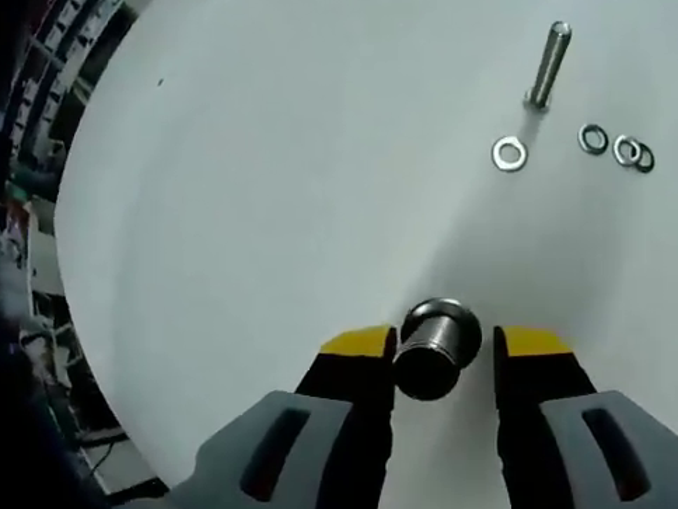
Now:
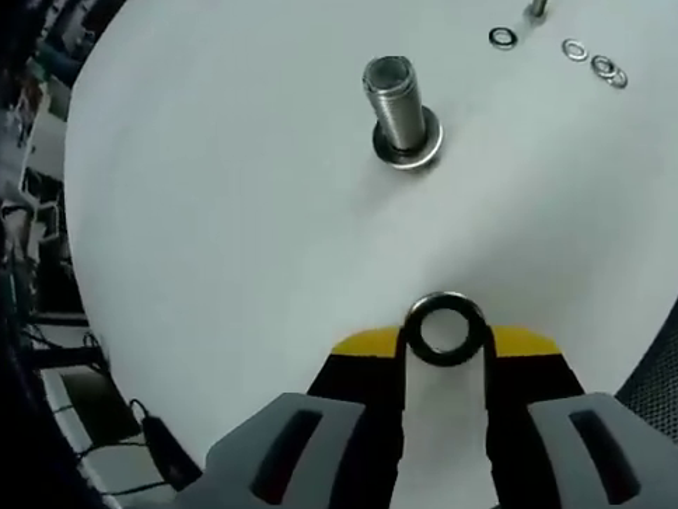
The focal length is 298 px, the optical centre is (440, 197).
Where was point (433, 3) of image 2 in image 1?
[407, 117]
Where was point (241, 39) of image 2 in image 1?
[199, 202]
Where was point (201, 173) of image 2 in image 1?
[221, 368]
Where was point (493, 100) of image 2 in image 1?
[517, 249]
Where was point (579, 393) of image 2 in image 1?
on the gripper
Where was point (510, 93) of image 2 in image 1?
[534, 233]
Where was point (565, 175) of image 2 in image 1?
[607, 309]
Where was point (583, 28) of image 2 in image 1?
[592, 99]
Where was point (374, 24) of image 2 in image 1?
[344, 168]
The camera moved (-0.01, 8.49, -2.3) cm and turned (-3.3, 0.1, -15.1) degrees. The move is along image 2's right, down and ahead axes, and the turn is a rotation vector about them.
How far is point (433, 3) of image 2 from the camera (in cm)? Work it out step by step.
In image 1: (407, 117)
Lens distortion: too large to triangulate
Depth: about 18.8 cm
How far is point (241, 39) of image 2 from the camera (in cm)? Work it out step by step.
In image 1: (199, 202)
Lens distortion: too large to triangulate
Depth: about 19.1 cm
